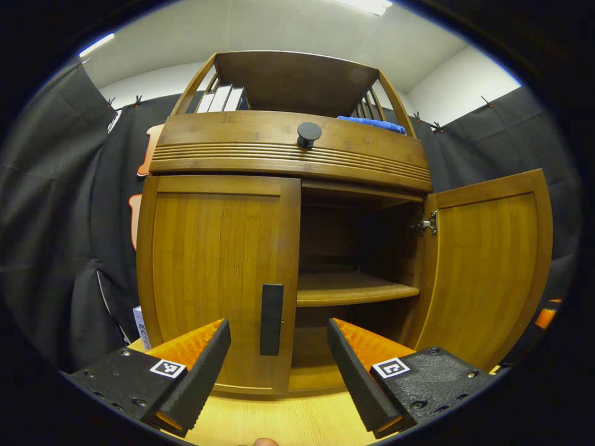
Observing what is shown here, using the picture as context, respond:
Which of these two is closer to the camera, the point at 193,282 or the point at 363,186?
the point at 193,282

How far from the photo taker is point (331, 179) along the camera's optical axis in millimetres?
327

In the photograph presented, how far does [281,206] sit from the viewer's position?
30.5 centimetres

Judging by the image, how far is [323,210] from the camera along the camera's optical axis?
2.141ft

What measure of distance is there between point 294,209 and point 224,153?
6.19 inches

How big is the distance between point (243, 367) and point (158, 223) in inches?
13.05

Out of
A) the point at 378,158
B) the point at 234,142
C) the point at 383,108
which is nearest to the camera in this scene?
the point at 234,142

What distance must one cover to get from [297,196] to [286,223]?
0.171 ft

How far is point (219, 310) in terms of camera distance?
0.272 meters

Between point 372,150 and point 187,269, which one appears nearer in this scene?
point 187,269

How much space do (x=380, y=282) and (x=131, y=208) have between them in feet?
3.172

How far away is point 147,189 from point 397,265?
0.569 metres

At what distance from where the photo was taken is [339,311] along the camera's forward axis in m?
0.651

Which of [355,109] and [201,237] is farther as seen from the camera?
[355,109]

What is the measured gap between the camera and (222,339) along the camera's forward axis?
11.4cm

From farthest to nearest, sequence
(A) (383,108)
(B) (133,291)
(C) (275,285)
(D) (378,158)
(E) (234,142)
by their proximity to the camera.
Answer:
(A) (383,108) > (B) (133,291) > (D) (378,158) > (E) (234,142) > (C) (275,285)

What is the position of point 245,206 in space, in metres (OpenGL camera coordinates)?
(-0.080, 0.029, -0.296)

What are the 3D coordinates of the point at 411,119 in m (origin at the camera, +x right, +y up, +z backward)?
(0.726, 0.721, -0.920)

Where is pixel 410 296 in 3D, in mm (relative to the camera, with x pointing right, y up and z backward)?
(259, -184, -367)

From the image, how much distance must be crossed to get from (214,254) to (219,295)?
0.076 meters

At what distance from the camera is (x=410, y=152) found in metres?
0.348

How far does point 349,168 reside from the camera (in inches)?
12.65

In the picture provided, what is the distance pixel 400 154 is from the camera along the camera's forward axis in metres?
0.342
